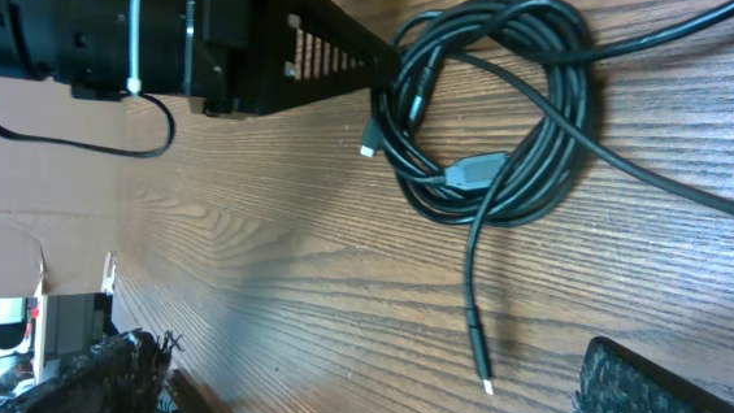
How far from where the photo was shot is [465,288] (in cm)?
19.6

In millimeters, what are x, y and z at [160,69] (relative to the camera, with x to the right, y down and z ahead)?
(-81, -54, 167)

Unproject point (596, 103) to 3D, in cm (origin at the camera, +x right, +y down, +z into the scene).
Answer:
(9.1, -4.1, 16.3)

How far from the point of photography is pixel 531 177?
0.173m

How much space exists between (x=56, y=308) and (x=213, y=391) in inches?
119.84

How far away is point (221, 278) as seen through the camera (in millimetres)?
436

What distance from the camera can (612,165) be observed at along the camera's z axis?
156 mm

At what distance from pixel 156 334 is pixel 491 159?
0.572m

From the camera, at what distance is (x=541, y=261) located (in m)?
0.179

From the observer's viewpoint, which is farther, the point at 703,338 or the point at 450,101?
the point at 450,101

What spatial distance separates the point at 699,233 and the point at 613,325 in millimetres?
45

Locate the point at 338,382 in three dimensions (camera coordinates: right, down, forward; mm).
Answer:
(-19, 117, 282)

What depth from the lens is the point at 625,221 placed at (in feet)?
0.506

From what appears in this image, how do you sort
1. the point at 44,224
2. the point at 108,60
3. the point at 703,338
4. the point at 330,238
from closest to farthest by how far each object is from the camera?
the point at 703,338 < the point at 108,60 < the point at 330,238 < the point at 44,224

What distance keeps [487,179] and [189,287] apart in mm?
426

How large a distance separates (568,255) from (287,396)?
0.250 meters

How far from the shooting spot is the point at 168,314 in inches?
22.08

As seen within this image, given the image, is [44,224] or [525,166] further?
[44,224]

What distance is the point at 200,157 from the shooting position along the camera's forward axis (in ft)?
1.626

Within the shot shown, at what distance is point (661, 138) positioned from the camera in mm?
146

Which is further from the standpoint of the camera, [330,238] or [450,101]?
[330,238]

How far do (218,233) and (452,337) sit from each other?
307 mm

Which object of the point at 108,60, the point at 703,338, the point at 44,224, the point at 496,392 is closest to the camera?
the point at 703,338
